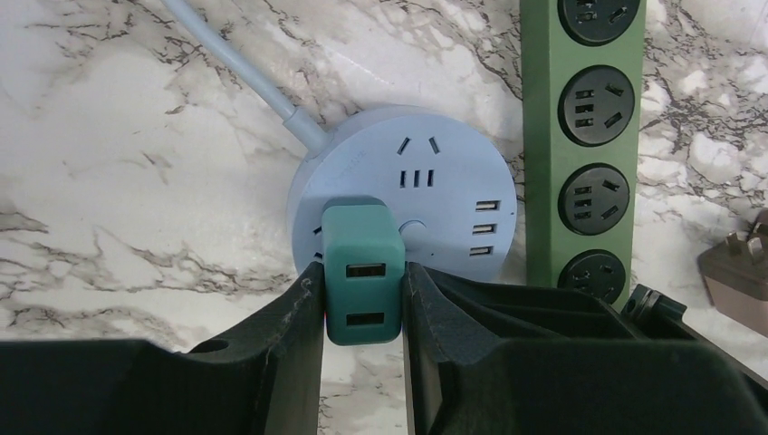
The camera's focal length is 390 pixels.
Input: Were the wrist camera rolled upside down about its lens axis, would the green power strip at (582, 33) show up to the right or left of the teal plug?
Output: Left.
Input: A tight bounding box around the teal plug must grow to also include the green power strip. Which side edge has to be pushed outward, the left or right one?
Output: Right.
